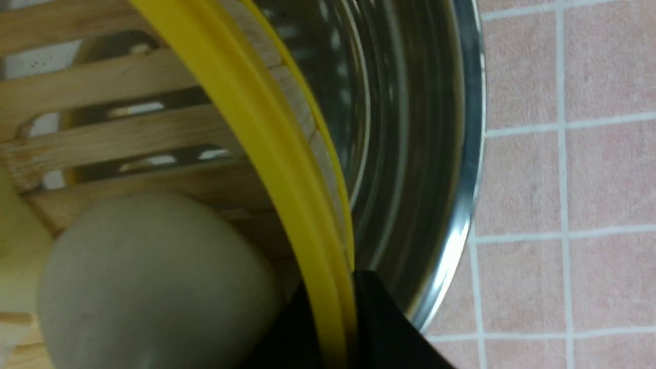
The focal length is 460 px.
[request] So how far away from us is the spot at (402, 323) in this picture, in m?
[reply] 0.088 m
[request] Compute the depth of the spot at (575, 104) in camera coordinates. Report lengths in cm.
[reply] 21.0 cm
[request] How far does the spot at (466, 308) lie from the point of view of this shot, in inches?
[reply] 9.5 in
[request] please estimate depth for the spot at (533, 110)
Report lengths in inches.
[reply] 8.4 in
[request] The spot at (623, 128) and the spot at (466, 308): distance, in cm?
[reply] 11.3 cm
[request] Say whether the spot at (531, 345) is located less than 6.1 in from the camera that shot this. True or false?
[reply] false
